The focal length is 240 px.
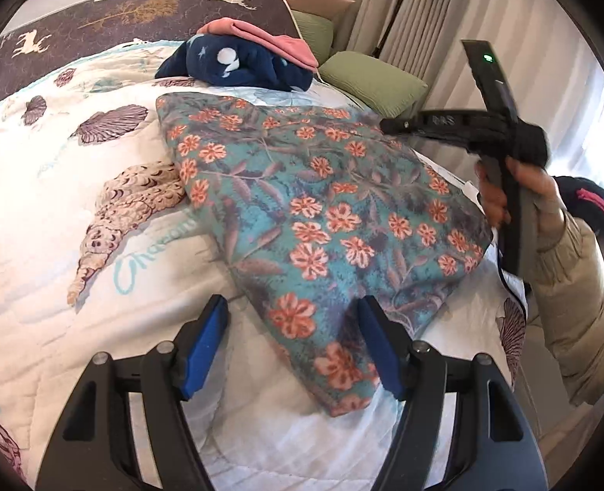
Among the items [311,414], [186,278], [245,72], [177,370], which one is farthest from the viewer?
[245,72]

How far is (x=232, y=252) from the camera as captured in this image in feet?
0.37

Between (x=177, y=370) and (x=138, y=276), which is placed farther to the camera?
(x=138, y=276)

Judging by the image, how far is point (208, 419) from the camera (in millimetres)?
72

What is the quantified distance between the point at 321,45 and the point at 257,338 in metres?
1.47

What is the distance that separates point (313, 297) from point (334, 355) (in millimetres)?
26

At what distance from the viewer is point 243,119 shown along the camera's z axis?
0.20m

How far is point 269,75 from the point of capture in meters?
0.33

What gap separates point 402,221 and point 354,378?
10.4 cm

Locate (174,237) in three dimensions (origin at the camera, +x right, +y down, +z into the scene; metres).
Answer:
(-0.074, -0.004, 0.126)

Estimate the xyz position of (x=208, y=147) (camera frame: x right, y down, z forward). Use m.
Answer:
(-0.063, -0.066, 0.143)

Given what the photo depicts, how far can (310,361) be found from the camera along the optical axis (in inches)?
3.57

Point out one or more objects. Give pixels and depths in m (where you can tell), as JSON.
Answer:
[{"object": "quilt", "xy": [120, 262], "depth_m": 0.103}, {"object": "white quilted bedspread", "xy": [70, 243]}]

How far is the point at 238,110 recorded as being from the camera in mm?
209

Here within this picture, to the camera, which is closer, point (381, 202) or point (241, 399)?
point (241, 399)

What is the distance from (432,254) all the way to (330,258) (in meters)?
0.08

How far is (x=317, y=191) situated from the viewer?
0.14 metres

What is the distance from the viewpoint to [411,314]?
12.4cm
